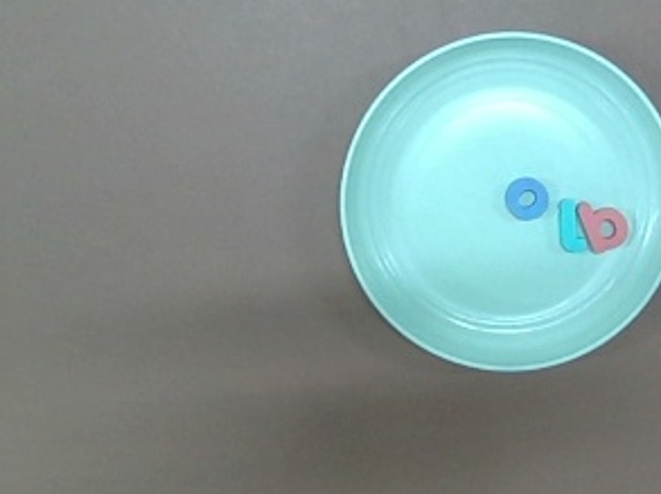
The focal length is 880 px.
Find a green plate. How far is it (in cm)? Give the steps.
Pixel: (468, 256)
Edges: (510, 32), (510, 368)
Apparent size = 368 - 32 = 336 px
Real size ≈ 19.6 cm
Distance from the camera = focal length · real size / apparent size = 880 · 19.6 / 336 = 51.3 cm
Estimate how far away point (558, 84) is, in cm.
51.4
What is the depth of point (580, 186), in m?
0.524
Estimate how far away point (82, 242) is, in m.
0.533
